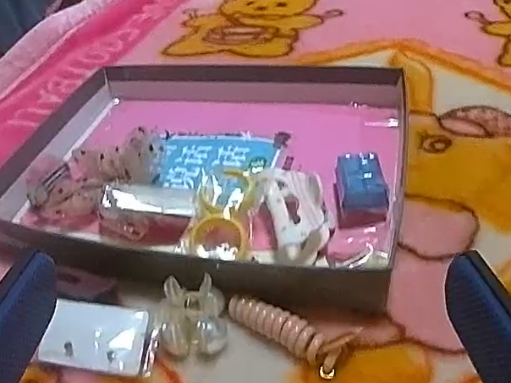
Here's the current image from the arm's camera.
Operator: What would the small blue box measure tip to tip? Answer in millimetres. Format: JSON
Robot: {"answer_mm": 49}
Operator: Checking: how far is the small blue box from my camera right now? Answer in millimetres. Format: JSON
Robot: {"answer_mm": 331}
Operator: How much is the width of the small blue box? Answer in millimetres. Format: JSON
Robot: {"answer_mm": 33}
